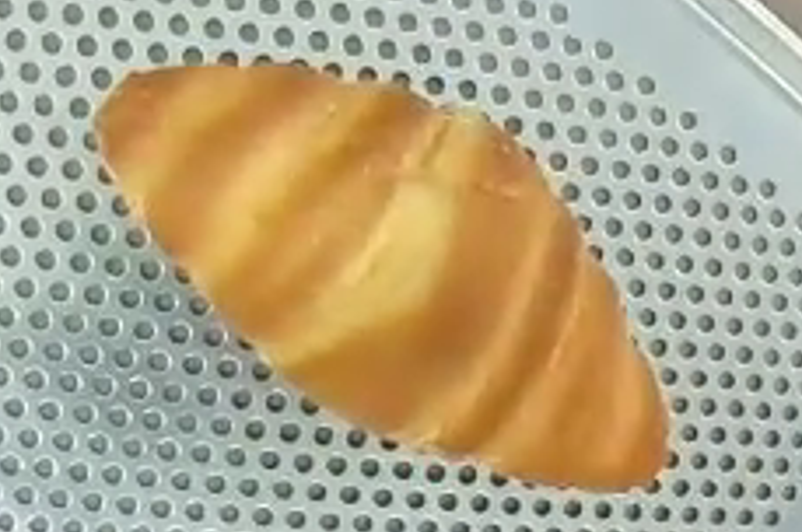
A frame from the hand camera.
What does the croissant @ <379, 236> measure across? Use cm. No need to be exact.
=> about 7 cm
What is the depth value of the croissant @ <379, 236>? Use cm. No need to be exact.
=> about 24 cm
